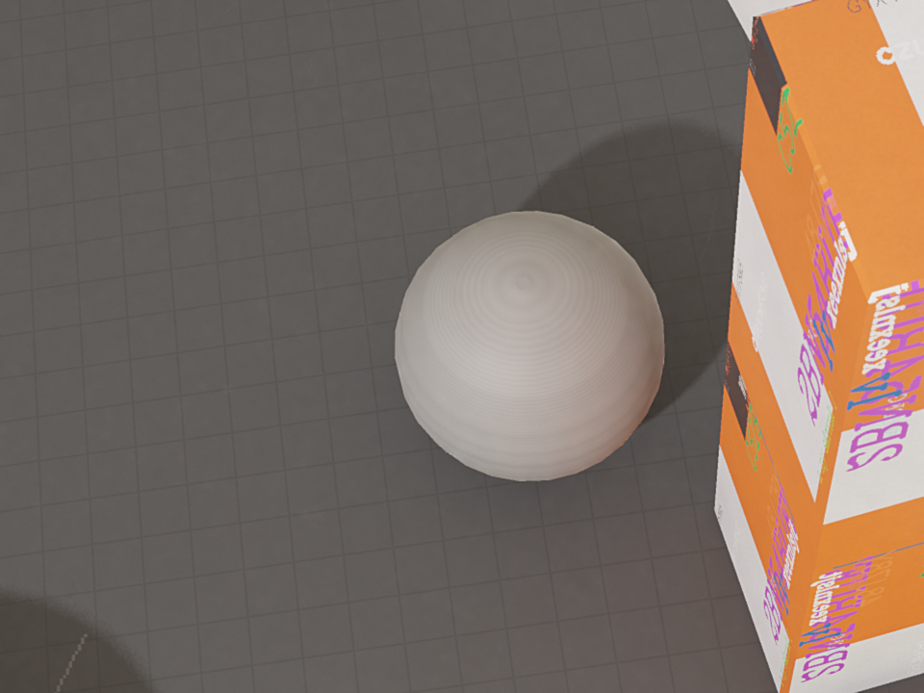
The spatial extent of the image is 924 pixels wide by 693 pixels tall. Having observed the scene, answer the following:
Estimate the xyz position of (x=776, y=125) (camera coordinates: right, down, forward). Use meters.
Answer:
(0.044, -0.031, 0.306)

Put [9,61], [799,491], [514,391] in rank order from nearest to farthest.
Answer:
[799,491] → [514,391] → [9,61]

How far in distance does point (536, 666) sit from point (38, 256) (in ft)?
0.506

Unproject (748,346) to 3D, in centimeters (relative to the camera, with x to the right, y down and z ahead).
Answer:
(4.9, 0.0, 37.5)

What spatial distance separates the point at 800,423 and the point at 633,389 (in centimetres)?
9.5

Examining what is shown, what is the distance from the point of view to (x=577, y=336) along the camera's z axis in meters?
0.431

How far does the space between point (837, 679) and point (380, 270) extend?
0.466 ft

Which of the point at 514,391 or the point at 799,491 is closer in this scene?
the point at 799,491

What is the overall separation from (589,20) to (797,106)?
23.8 centimetres

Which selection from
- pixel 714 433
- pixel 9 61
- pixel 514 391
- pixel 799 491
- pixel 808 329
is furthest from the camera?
pixel 9 61

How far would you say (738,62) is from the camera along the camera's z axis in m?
0.519

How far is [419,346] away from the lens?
442 millimetres

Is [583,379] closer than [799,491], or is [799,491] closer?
[799,491]

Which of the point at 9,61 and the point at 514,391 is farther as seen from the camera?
the point at 9,61

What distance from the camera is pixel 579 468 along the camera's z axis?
0.451 m

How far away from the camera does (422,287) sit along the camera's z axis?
0.446 metres

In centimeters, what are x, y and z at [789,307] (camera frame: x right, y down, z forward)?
(5.0, -0.6, 33.2)

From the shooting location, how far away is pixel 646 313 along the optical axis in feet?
1.456

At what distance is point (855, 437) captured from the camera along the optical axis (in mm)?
322

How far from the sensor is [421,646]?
461mm

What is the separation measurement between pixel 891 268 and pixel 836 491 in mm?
67

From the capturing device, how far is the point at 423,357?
44.1 cm

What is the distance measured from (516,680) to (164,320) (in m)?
0.118
